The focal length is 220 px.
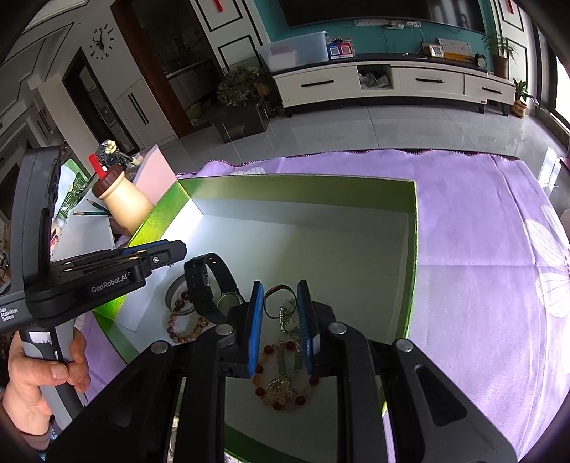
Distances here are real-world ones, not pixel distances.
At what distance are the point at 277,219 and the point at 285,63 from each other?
5.031 feet

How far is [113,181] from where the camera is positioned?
0.243m

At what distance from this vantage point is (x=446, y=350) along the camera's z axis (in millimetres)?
119

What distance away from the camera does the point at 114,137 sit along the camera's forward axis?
2.589 metres

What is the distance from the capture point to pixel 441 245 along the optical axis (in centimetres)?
17.6

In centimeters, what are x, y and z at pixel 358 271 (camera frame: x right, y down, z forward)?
(6.9, 3.7, 18.9)

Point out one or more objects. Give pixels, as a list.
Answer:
- red bead bracelet [285, 386]

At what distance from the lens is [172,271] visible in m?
0.263

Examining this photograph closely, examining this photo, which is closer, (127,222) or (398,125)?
(127,222)

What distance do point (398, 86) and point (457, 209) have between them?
1.504m

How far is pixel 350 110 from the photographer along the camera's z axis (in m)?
1.388

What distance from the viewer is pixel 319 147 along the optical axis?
1187 mm

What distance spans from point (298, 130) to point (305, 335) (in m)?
1.515

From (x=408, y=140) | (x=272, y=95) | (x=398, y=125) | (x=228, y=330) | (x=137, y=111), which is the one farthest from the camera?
(x=137, y=111)

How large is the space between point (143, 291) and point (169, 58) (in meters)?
3.986

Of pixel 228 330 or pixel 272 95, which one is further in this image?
pixel 272 95

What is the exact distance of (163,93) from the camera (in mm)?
1888

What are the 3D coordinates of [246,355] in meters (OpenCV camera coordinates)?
(-0.012, 0.044, 0.068)
